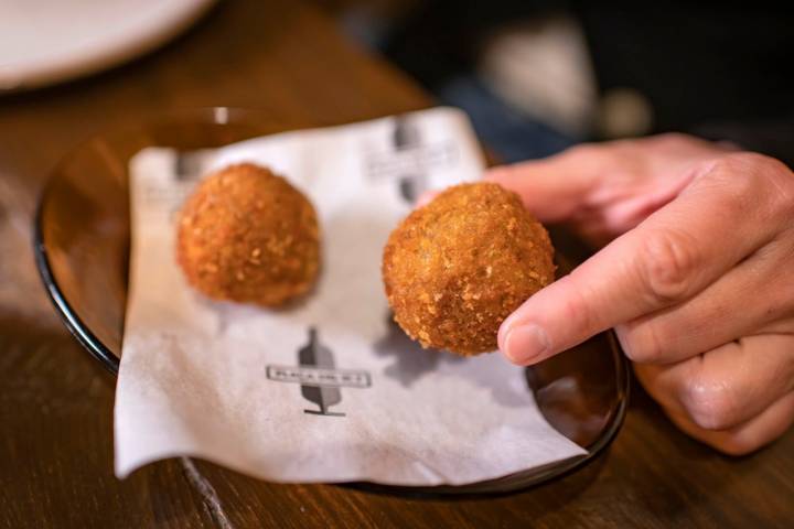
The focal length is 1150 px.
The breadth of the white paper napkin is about 100 mm.
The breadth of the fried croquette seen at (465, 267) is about 40 mm.
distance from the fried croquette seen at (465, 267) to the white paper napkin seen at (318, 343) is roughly 54 mm
